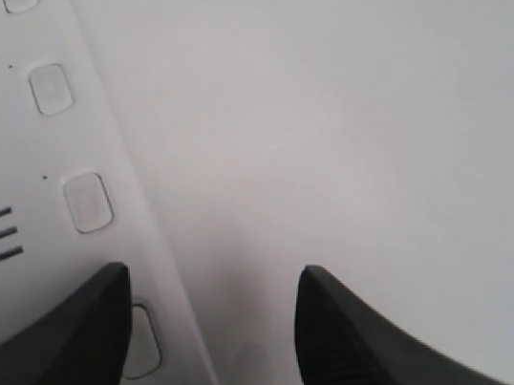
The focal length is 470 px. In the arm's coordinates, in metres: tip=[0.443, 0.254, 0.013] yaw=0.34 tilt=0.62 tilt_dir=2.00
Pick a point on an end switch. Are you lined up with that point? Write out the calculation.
End switch: at (143, 341)
Spot straight below the gripper: (216, 322)
Offset right in the image ≈ -0.020 m
Offset up in the image ≈ -0.006 m
Image right, in the arm's axes = (cos(yaw), sin(yaw)) = (cos(0.34), sin(0.34)) = (0.943, 0.333)
Image up, in the arm's axes = (-sin(yaw), cos(yaw)) = (-0.333, 0.943)
Move = offset right × image right + offset up × image up = -0.020 × (0.943, 0.333) + (-0.006) × (-0.333, 0.943) = (-0.017, -0.012) m
New position = tip + move = (0.443, 0.254) + (-0.017, -0.012) = (0.426, 0.242) m
Length of the move = √((-0.017)² + (-0.012)²) = 0.021 m
Lined up (within 0.02 m)? 0.021 ≥ 0.02, so no
